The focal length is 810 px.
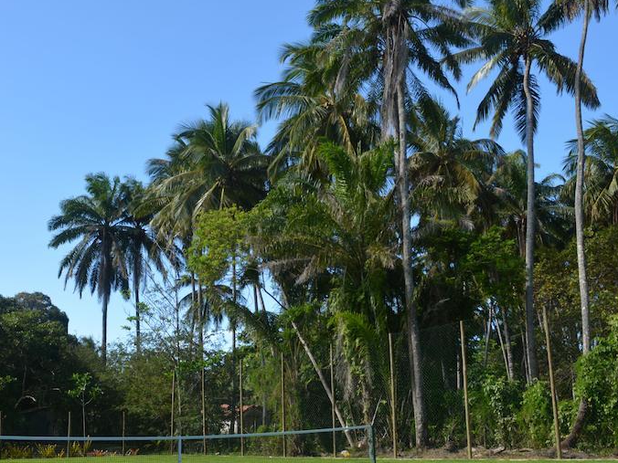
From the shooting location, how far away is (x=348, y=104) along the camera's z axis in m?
30.4

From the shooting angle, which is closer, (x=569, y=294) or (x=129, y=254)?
(x=569, y=294)

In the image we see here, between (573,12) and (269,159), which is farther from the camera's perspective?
(269,159)

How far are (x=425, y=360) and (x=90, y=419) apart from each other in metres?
22.4

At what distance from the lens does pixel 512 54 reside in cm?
2952

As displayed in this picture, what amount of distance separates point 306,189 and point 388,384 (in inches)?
329

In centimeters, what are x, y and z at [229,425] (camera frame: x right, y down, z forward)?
(-301, 736, 3062)

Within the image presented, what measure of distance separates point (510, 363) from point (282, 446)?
7200 mm

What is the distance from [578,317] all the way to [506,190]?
56.7 feet

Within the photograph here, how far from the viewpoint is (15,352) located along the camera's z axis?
38.1 m

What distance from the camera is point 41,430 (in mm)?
40420

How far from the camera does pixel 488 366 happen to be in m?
21.9

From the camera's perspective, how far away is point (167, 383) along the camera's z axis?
35082 mm

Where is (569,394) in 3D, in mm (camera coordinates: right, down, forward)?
(6103, 3819, 18946)

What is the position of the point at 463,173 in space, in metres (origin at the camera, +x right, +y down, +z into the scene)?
(5.94, -2.21, 30.95)

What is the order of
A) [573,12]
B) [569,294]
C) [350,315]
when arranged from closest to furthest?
1. [350,315]
2. [573,12]
3. [569,294]

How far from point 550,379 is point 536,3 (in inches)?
659

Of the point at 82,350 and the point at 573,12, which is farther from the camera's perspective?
the point at 82,350

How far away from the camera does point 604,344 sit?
666 inches

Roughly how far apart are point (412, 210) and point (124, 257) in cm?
3004

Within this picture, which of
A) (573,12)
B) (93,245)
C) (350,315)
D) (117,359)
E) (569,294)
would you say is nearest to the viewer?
(350,315)

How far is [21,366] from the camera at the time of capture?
38494 millimetres

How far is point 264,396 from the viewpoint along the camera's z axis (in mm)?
25837
